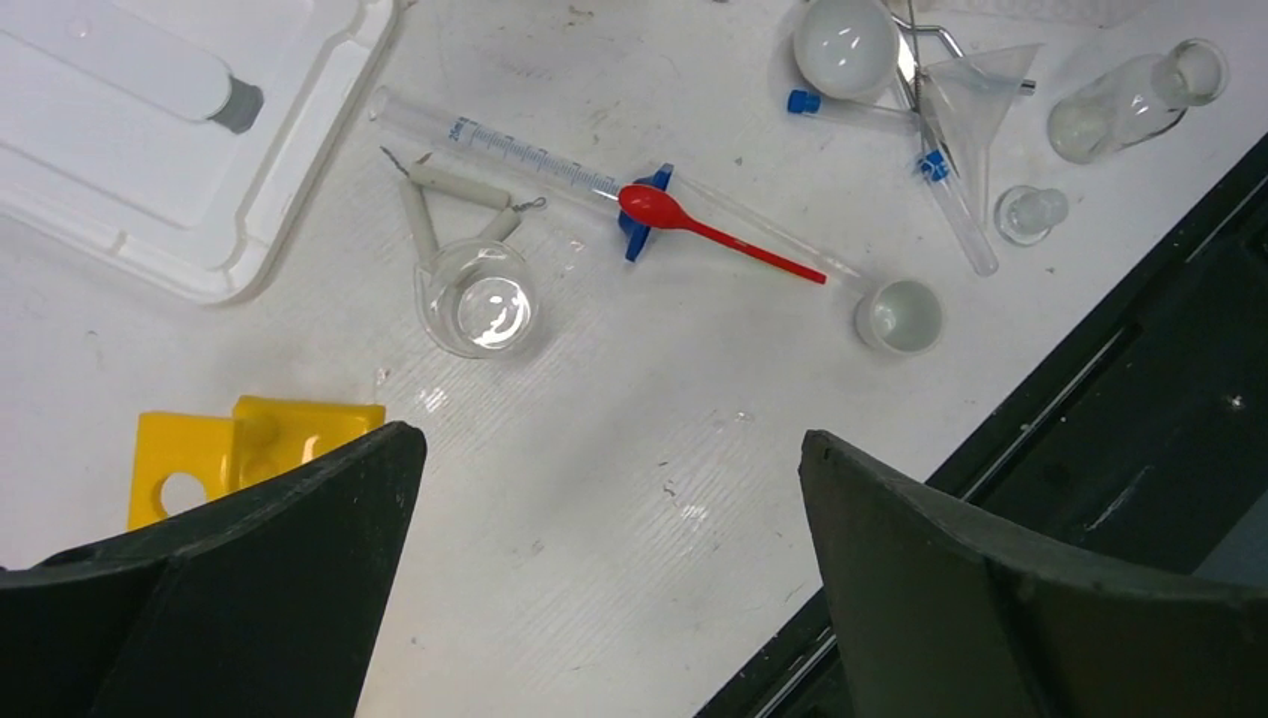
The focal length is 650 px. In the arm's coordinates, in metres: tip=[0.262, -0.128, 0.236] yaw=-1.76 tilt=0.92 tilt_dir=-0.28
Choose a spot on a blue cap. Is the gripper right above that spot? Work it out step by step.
Blue cap: pixel (636, 231)
Going straight down, the gripper lands at: (580, 408)
Error right in the picture ≈ 0.028 m
Error up in the picture ≈ 0.094 m
Picture right, in the arm's axes = (cos(yaw), sin(yaw)) = (cos(-1.76), sin(-1.76)) = (-0.188, -0.982)
Picture up, in the arm's axes = (-sin(yaw), cos(yaw)) = (0.982, -0.188)
Move = error right × picture right + error up × picture up = 0.028 × (-0.188, -0.982) + 0.094 × (0.982, -0.188) = (0.087, -0.045) m
New position = tip + move = (0.262, -0.128) + (0.087, -0.045) = (0.349, -0.173) m
Distance to move = √(0.087² + (-0.045)²) = 0.098 m
Lined up (within 0.02 m)? 0.098 ≥ 0.02, so no
